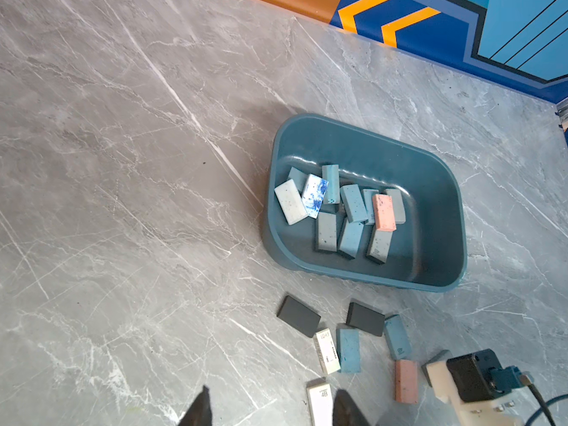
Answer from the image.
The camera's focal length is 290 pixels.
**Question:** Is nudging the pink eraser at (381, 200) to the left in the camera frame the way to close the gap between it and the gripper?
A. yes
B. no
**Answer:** A

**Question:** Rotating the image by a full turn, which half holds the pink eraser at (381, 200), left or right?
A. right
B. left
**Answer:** A

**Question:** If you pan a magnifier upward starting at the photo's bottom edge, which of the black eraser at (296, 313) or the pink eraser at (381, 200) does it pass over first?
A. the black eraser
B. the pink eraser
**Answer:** A

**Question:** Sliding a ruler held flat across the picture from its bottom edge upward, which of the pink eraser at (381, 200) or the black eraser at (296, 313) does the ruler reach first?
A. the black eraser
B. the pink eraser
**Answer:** A

